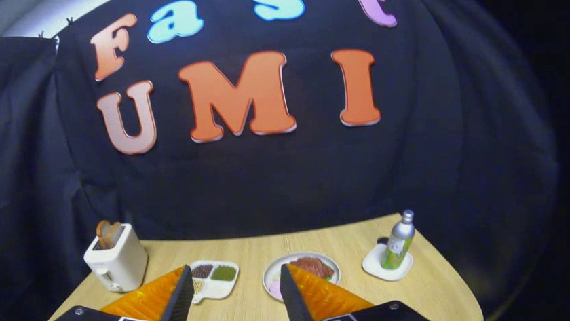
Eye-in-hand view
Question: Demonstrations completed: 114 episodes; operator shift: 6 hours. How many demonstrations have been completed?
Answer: A total of 114 episodes have been completed.

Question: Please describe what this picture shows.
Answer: The picture shows a light wooden table holding several dishes, a white container and a bottle in front of a dark curtain decorated with colourful letters, with two orange gripper fingers in the foreground.

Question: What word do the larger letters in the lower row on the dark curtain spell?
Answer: The larger letters spell "UMI".

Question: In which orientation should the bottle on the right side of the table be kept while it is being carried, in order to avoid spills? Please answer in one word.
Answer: Upright.

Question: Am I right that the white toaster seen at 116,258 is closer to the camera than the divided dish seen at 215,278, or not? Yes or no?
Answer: yes

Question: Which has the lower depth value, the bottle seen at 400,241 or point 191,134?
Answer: the bottle seen at 400,241

